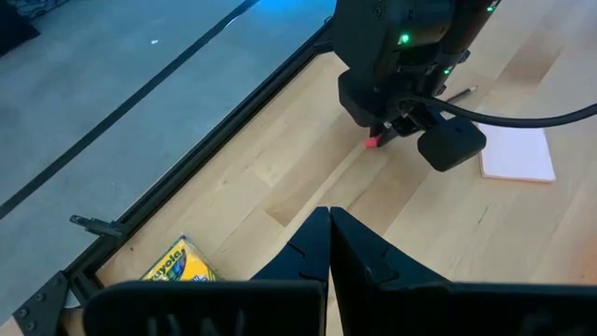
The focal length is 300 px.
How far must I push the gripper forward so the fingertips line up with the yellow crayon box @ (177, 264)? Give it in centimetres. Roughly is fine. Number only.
17
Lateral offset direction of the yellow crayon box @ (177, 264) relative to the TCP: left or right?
left
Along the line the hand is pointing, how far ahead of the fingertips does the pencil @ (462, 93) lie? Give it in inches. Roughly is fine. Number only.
13
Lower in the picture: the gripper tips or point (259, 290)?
Point (259, 290).
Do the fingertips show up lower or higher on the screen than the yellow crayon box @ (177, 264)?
Higher.
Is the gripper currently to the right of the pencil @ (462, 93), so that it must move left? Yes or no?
No.
